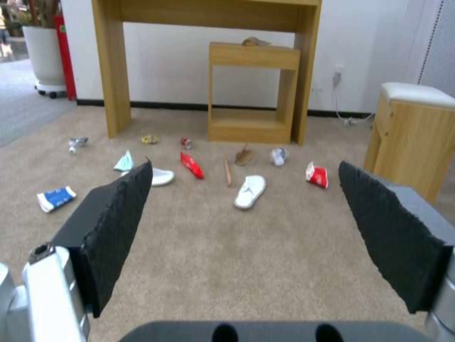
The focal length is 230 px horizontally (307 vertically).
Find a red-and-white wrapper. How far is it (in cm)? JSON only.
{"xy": [316, 175], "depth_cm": 119.3}
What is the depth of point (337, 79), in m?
2.130
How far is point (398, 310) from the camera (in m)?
0.672
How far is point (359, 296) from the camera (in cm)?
70.5
